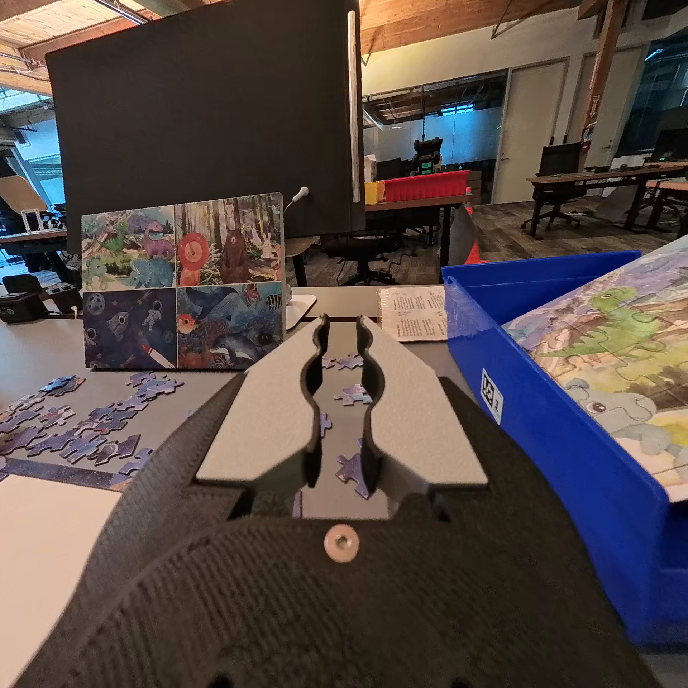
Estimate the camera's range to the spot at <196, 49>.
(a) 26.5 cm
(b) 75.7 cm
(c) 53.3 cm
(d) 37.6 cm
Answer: d
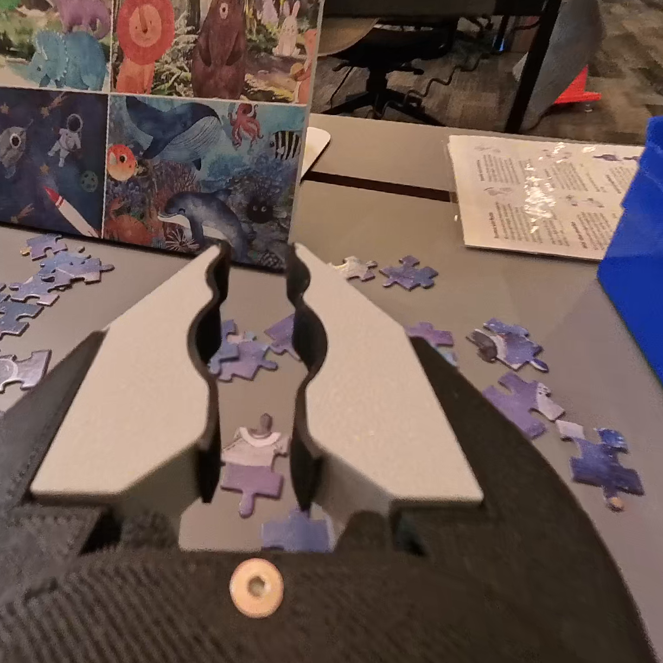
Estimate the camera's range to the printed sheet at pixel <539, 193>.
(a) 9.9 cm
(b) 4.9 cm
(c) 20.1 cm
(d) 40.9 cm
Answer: d
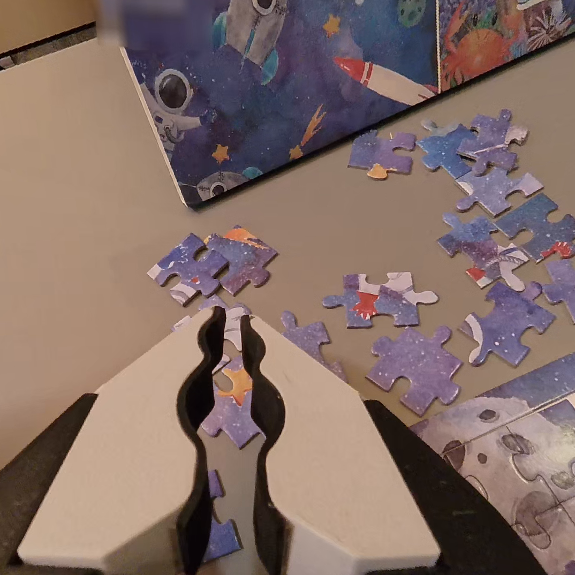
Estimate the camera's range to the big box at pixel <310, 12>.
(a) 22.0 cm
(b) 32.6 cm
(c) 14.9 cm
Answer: a
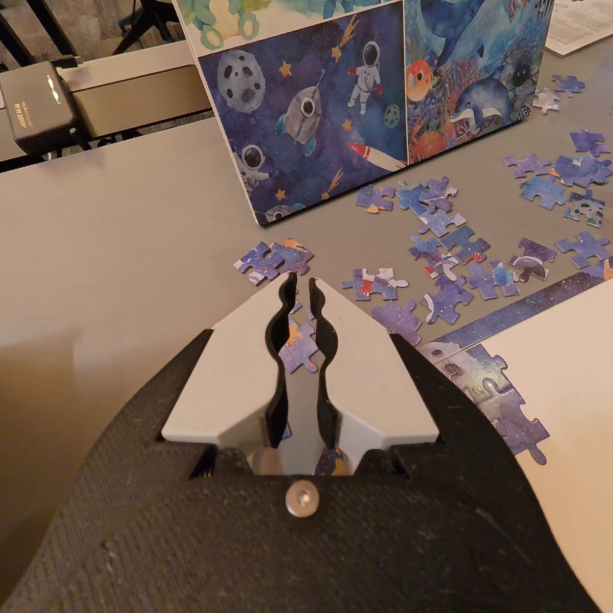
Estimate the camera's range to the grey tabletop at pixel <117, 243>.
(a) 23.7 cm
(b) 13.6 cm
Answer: a
